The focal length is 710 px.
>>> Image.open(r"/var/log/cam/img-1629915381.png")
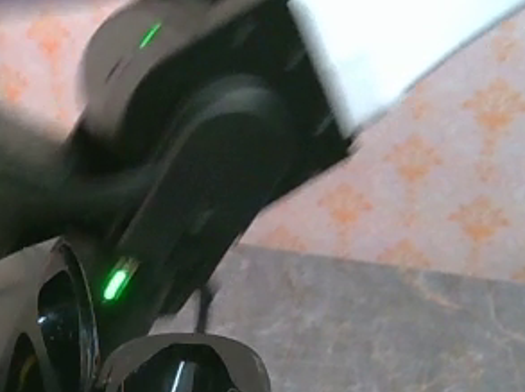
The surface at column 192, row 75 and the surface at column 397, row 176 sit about 60.6 centimeters from each other.
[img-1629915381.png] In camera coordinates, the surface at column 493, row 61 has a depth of 69.5 centimeters.
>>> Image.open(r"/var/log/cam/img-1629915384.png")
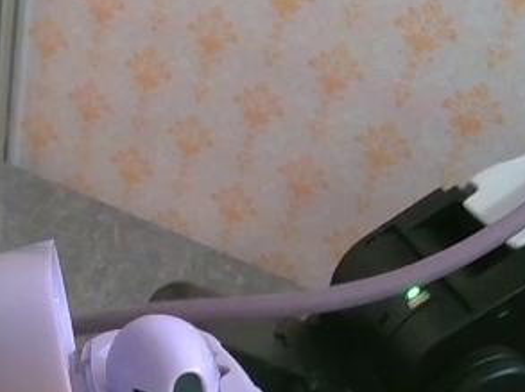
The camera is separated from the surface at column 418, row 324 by 24.6 centimeters.
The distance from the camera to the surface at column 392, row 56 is 72.8 centimeters.
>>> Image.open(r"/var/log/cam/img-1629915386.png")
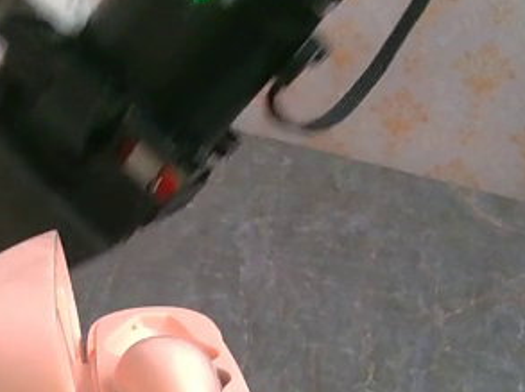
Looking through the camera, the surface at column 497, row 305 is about 55.7 centimeters away.
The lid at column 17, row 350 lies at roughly 7.0 centimeters from the camera.
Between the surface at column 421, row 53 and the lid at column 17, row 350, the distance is 70.2 centimeters.
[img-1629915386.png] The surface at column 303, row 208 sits 65.1 centimeters from the camera.
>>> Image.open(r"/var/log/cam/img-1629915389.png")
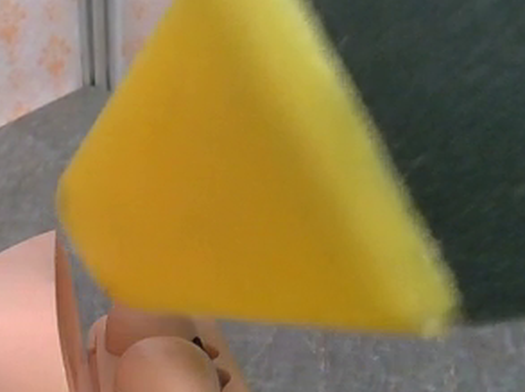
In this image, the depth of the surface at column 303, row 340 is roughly 50.4 centimeters.
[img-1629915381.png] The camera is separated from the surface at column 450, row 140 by 73.9 centimeters.
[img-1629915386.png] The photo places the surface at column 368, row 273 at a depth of 57.8 centimeters.
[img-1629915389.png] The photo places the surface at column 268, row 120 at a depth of 5.1 centimeters.
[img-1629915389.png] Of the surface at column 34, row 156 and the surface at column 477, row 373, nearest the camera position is the surface at column 477, row 373.
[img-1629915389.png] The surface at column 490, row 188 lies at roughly 5.1 centimeters from the camera.
